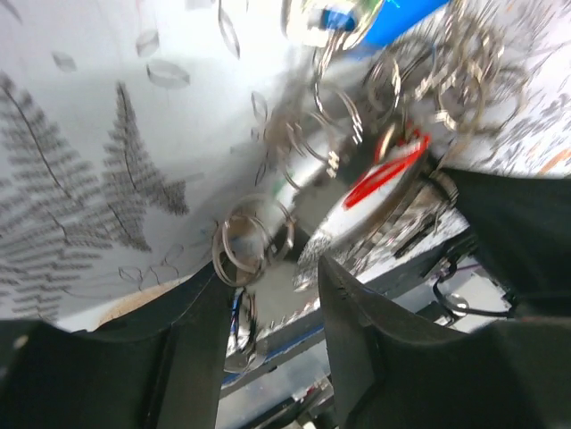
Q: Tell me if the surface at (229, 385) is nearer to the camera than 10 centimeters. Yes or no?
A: No
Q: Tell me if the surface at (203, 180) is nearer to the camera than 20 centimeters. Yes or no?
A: Yes
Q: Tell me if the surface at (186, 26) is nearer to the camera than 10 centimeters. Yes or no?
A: Yes
